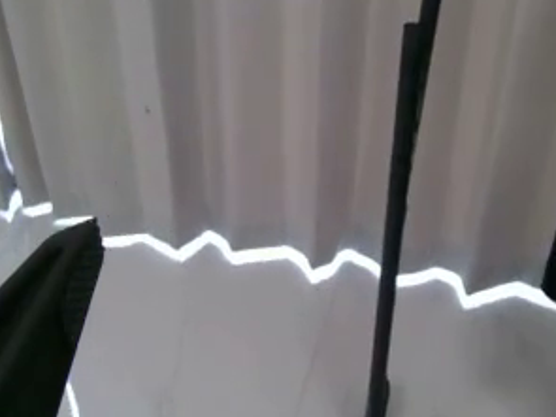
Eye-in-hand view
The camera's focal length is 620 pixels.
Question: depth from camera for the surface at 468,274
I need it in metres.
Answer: About 1.296 m

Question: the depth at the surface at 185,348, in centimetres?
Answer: About 121.4 cm

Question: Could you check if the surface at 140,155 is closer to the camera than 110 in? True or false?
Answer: True

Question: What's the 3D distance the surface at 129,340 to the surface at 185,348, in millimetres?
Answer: About 116 mm

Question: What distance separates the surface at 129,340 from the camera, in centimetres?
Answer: About 122.3 cm

